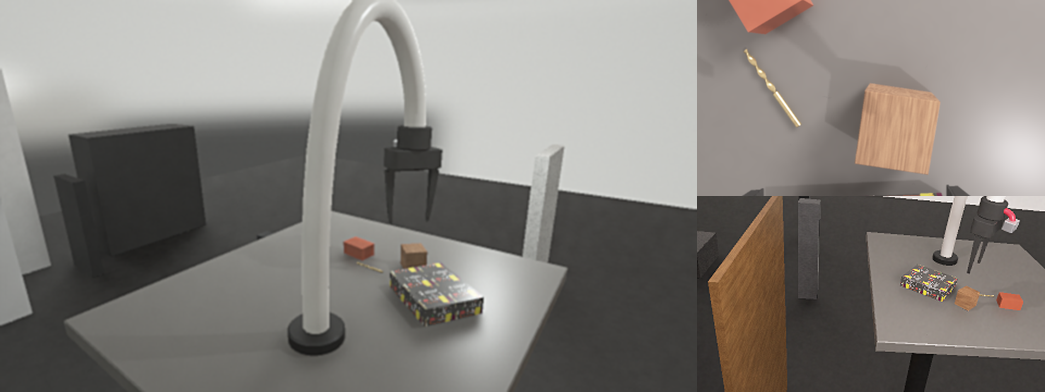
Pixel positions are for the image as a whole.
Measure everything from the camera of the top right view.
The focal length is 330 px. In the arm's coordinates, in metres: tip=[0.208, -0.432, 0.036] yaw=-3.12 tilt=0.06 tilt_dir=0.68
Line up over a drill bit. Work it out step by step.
Drill bit: at (773, 89)
Where the gripper would land: (867, 149)
Error right in the image ≈ -0.070 m
Error up in the image ≈ 0.033 m
Image right, in the arm's axes = (cos(yaw), sin(yaw)) = (cos(-3.12), sin(-3.12)) = (-1.000, -0.022)
Image up, in the arm's axes = (-sin(yaw), cos(yaw)) = (0.022, -1.000)
Move = error right * image right + error up * image up = -0.070 * (-1.000, -0.022) + 0.033 * (0.022, -1.000) = (0.071, -0.031) m
New position = tip + move = (0.208, -0.432) + (0.071, -0.031) = (0.279, -0.463) m
Distance to move = sqrt(0.071^2 + (-0.031)^2) = 0.077 m
Lined up already (within 0.02 m)? 0.077 >= 0.02, so no
